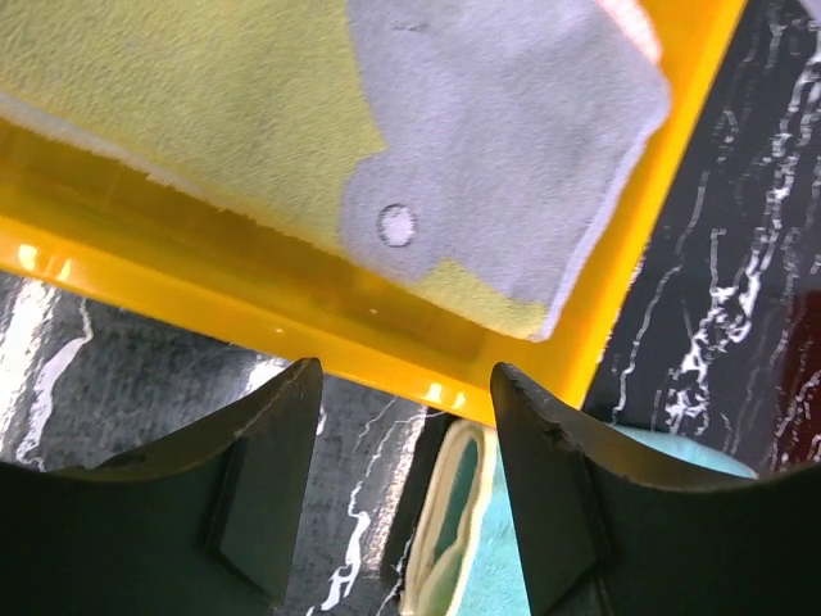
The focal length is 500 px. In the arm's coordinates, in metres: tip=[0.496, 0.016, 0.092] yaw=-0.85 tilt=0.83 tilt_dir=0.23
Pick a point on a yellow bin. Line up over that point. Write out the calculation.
Yellow bin: pixel (126, 268)
Where the gripper would land: (373, 359)
Offset right in the image ~ -0.072 m
Offset up in the image ~ 0.034 m
Image right, in the arm's axes = (cos(yaw), sin(yaw)) = (cos(-0.85), sin(-0.85)) = (0.660, -0.751)
Image up, in the arm's axes = (-sin(yaw), cos(yaw)) = (0.751, 0.660)
Move = offset right * image right + offset up * image up = -0.072 * (0.660, -0.751) + 0.034 * (0.751, 0.660) = (-0.022, 0.077) m
Target = tip + move = (0.496, 0.016) + (-0.022, 0.077) = (0.474, 0.093) m
Length of the move = sqrt((-0.022)**2 + 0.077**2) = 0.080 m
Already lined up (within 0.02 m)? 0.080 >= 0.02, so no
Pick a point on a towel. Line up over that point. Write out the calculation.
Towel: pixel (452, 144)
Where the gripper would land: (373, 359)
Offset right in the image ~ 0.030 m
Offset up in the image ~ 0.074 m
Image right, in the arm's axes = (cos(yaw), sin(yaw)) = (cos(-0.85), sin(-0.85)) = (0.660, -0.751)
Image up, in the arm's axes = (-sin(yaw), cos(yaw)) = (0.751, 0.660)
Move = offset right * image right + offset up * image up = 0.030 * (0.660, -0.751) + 0.074 * (0.751, 0.660) = (0.075, 0.026) m
Target = tip + move = (0.496, 0.016) + (0.075, 0.026) = (0.571, 0.042) m
Length of the move = sqrt(0.075**2 + 0.026**2) = 0.079 m
Already lined up (within 0.02 m)? 0.079 >= 0.02, so no
